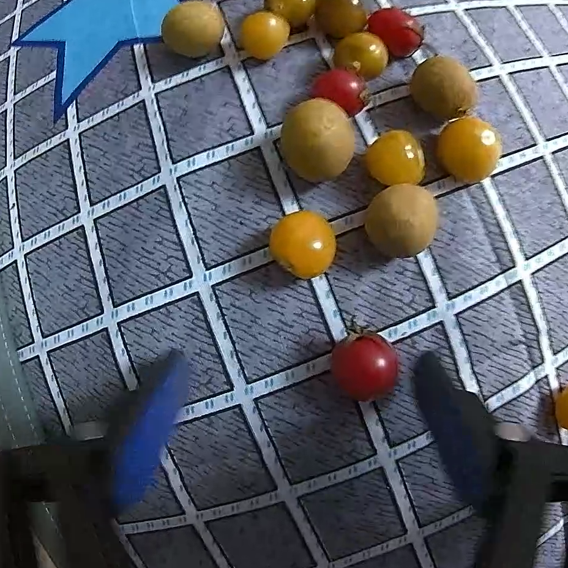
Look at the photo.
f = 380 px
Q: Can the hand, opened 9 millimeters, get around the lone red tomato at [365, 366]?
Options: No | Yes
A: No
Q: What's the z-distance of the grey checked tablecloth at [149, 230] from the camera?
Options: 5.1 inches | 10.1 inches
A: 5.1 inches
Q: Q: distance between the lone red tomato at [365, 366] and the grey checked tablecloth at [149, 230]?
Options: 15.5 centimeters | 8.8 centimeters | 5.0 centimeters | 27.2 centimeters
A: 8.8 centimeters
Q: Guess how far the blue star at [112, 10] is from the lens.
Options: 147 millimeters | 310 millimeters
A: 147 millimeters
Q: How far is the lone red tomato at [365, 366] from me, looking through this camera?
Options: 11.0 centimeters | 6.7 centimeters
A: 11.0 centimeters
